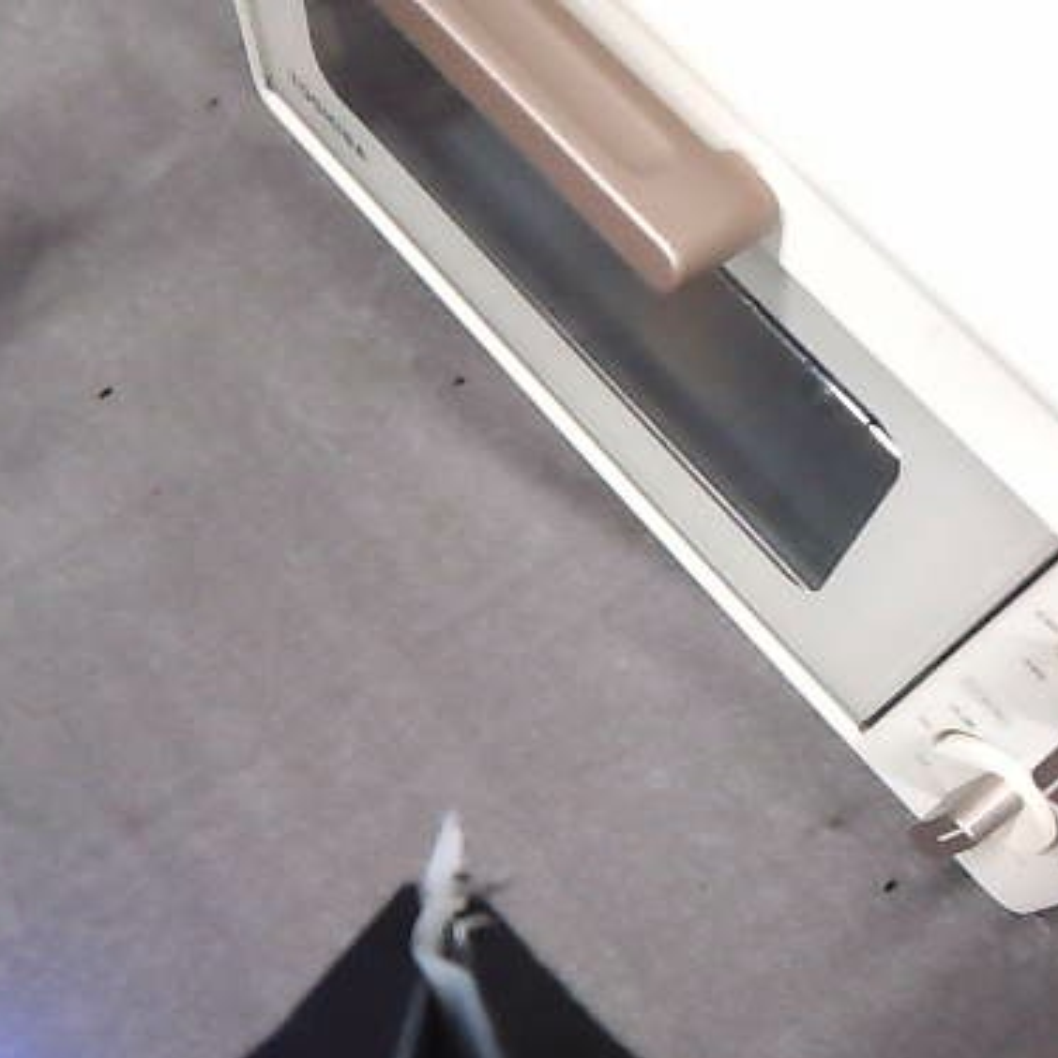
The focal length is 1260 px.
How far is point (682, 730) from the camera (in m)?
0.40
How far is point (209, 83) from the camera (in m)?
0.47
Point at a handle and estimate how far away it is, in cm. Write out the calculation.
Location: (679, 204)
Opposite edges: (528, 159), (622, 65)
Apparent size = sqrt((622 - 528)^2 + (159 - 65)^2) = 133 px
Real size: about 2.5 cm
Distance = focal length * real size / apparent size = 1260 * 2.5 / 133 = 23.7 cm
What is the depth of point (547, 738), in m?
0.40
